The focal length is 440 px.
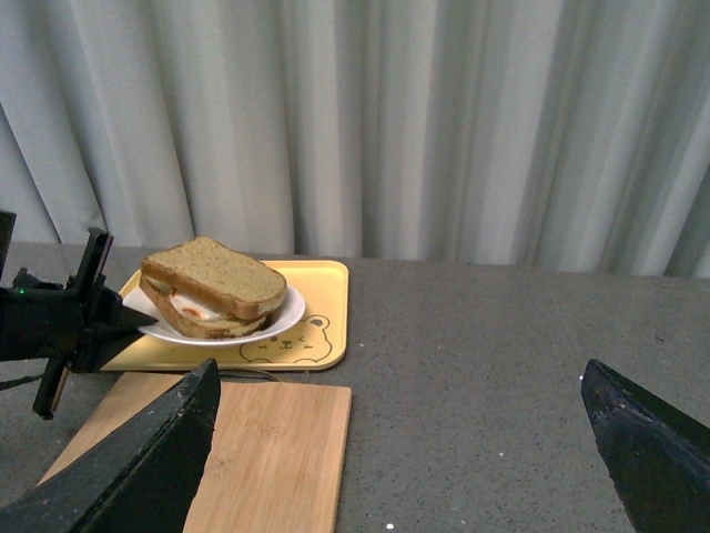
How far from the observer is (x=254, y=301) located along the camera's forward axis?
1.553 feet

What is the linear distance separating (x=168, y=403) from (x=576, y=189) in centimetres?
68.9

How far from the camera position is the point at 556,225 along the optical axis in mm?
693

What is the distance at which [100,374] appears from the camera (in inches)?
18.91

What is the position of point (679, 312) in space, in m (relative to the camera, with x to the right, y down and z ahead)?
(0.434, 0.054, 0.586)

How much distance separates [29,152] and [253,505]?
0.624 metres

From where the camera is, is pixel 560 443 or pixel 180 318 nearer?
pixel 560 443

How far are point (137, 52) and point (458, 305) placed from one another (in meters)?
0.537

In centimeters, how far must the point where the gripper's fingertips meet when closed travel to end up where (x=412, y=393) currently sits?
37.7

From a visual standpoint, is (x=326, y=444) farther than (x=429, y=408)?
No

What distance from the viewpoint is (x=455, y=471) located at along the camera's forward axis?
1.249 feet

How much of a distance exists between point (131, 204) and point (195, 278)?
0.304 m

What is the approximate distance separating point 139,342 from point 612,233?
685 mm

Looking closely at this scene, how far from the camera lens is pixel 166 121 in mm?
632

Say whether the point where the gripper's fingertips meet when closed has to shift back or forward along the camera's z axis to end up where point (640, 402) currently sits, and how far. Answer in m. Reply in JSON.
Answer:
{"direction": "back", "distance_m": 0.018}

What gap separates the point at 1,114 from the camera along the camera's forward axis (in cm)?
63.3

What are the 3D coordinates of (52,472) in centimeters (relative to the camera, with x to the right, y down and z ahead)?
(-25.6, 17.0, 37.0)

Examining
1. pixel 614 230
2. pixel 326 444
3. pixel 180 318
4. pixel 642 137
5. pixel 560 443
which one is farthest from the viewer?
pixel 614 230

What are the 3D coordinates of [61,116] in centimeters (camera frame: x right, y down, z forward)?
(-43.0, -22.8, 63.9)

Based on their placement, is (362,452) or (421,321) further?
(421,321)

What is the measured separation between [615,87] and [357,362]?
47.9 centimetres

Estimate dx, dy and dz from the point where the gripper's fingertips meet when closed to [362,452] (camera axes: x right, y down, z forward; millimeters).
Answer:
(-2, 140, 297)

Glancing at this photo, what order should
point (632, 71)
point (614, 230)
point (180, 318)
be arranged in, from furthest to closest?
point (614, 230) > point (632, 71) > point (180, 318)

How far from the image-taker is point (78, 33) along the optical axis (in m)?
0.552

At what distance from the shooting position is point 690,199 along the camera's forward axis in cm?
62.0

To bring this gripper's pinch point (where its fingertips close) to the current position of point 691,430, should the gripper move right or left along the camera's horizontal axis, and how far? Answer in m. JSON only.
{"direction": "right", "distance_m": 0.050}

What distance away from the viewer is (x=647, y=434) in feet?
0.261
